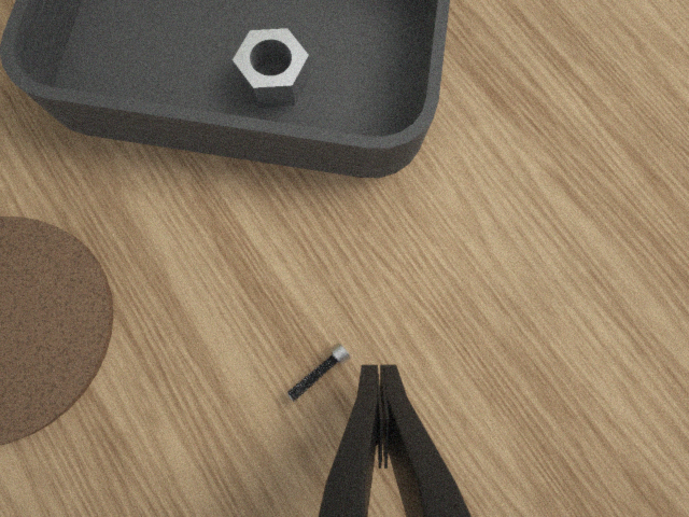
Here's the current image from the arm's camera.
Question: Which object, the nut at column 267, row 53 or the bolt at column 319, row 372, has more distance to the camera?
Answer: nut

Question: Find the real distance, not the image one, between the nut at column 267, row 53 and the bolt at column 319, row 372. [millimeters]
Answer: 161

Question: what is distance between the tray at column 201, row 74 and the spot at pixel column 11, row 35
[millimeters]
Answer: 82

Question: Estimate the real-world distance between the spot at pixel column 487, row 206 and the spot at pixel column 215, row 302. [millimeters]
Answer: 142

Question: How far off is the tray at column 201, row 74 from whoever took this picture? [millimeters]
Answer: 222

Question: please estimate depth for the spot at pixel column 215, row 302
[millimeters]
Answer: 199

